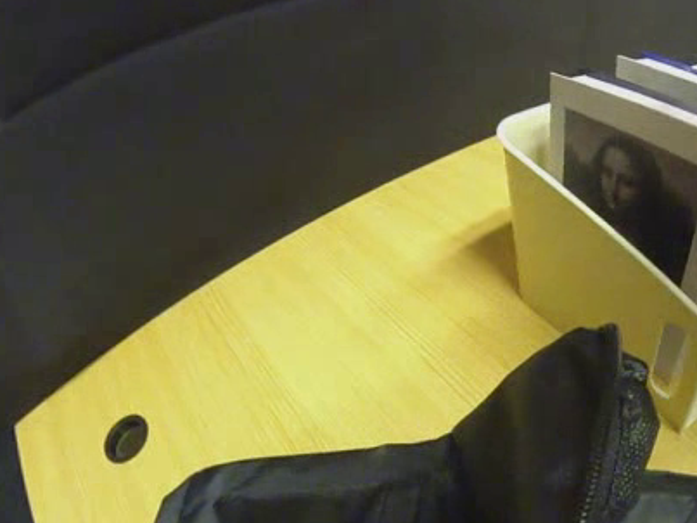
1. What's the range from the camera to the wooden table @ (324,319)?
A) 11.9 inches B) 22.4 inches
B) 22.4 inches
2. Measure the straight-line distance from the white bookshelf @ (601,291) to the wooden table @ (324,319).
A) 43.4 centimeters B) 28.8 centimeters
B) 28.8 centimeters
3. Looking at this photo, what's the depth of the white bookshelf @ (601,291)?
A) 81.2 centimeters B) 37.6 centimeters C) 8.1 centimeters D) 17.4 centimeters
B) 37.6 centimeters
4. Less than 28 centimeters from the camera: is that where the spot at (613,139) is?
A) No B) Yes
A) No
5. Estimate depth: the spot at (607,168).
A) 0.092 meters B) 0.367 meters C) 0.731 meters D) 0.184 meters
B) 0.367 meters
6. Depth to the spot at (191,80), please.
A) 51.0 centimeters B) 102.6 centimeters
A) 51.0 centimeters
